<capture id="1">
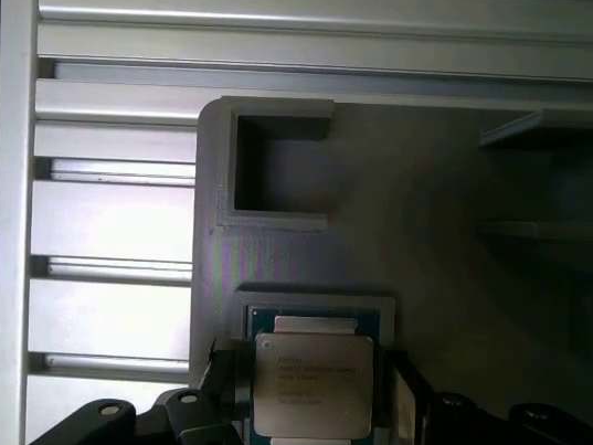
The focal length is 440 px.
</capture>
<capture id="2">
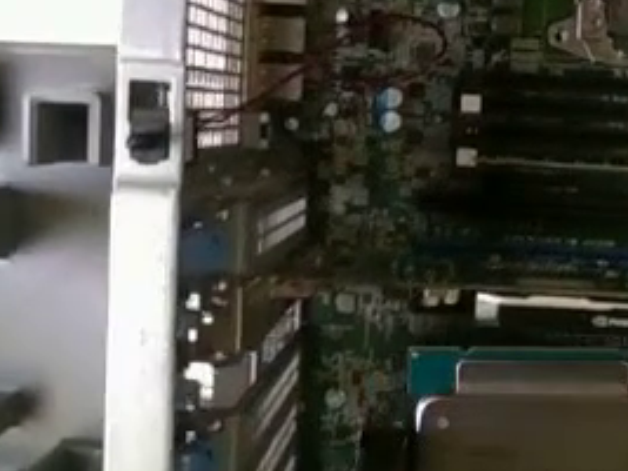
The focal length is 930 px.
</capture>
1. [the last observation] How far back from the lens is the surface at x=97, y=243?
415 millimeters or so.
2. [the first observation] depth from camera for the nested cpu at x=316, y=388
It's 154 millimeters away.
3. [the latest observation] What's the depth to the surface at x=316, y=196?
Maybe 378 millimeters.
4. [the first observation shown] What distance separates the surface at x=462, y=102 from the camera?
Close to 174 millimeters.
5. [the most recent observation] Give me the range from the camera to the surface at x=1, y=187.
The camera is 415 millimeters from the surface at x=1, y=187.
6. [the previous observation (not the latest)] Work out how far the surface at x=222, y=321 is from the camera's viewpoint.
Estimated at 164 millimeters.
